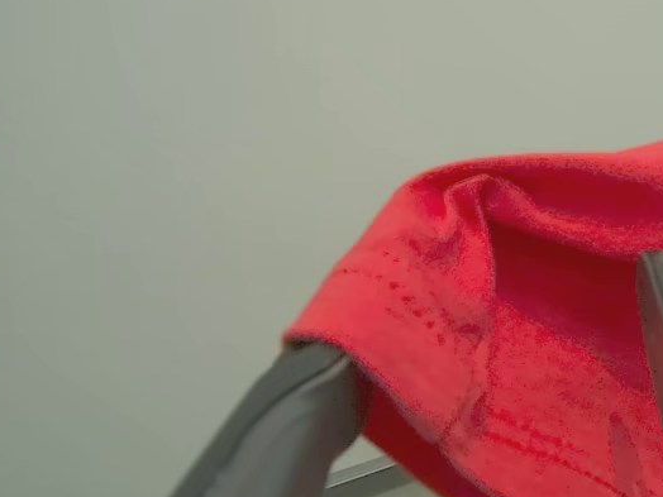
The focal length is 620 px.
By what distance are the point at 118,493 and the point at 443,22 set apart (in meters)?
0.511

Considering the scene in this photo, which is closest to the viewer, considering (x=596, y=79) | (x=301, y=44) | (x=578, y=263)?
(x=578, y=263)

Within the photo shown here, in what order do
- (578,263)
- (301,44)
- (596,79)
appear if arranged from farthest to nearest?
1. (596,79)
2. (301,44)
3. (578,263)

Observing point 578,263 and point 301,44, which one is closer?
point 578,263

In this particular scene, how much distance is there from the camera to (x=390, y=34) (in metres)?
0.510

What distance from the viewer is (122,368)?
57.2cm

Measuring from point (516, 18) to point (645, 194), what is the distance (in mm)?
469

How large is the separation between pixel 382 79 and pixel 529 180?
42.3 centimetres

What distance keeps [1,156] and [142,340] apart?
0.581 feet

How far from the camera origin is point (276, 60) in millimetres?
497

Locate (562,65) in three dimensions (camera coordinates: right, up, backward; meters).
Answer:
(0.217, 0.178, -0.561)

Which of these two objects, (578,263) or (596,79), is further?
(596,79)

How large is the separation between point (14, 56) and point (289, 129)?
0.603 ft

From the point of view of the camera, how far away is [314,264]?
0.579 metres

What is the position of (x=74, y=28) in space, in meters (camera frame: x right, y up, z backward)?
(-0.166, 0.146, -0.455)

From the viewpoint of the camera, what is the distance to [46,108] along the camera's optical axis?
1.549ft

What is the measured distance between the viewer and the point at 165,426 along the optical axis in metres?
0.607

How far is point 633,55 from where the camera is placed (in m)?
0.576

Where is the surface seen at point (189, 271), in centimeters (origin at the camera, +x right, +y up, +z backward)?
(-11.2, -1.8, -55.1)

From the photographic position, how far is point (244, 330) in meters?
0.590

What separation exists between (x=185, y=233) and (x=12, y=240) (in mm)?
114

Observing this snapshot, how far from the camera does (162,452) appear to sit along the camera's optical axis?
618mm
